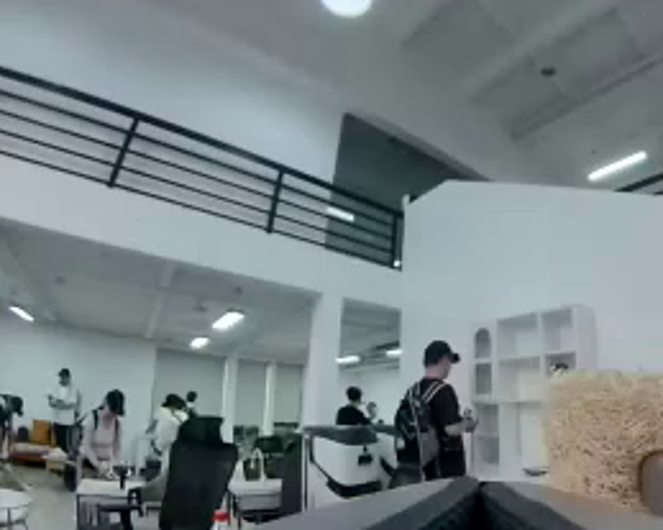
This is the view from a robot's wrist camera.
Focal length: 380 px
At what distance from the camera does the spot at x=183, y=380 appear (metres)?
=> 7.182 m
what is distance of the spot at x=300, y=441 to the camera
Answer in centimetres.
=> 282.5 cm
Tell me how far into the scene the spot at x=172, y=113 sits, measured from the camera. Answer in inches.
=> 155.2 in
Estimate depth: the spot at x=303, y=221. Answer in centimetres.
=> 429.4 cm
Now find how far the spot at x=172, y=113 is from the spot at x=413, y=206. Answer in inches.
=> 111.8 in
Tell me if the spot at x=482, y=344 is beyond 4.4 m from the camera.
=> nope
